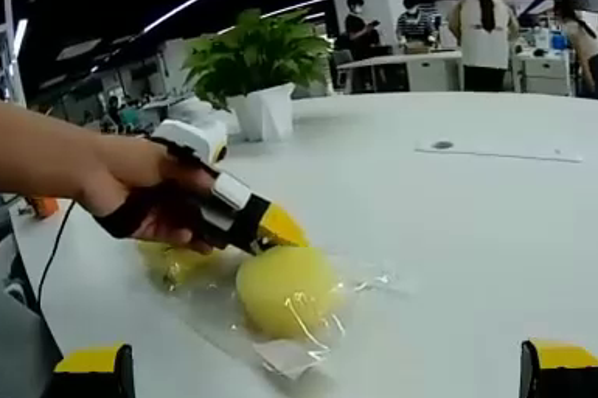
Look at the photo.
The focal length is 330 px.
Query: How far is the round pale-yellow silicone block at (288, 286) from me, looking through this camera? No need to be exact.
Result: The camera sees the round pale-yellow silicone block at (288, 286) at a depth of 232 mm.
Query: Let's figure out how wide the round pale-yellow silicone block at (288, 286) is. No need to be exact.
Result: The real width of the round pale-yellow silicone block at (288, 286) is roughly 75 mm.
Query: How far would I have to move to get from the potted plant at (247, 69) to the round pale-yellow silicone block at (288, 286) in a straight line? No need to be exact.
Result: The estimated distance from the round pale-yellow silicone block at (288, 286) to the potted plant at (247, 69) is 618 mm.
